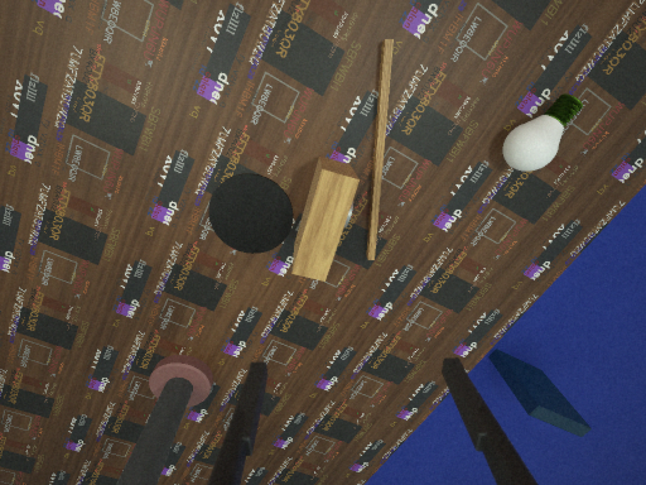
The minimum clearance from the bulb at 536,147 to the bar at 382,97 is 133 millimetres.
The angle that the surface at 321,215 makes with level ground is 0 deg.
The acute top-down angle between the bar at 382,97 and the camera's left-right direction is 89 deg.
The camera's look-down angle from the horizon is 66 deg.
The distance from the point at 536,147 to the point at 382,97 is 167 millimetres.
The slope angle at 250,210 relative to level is 0 deg.
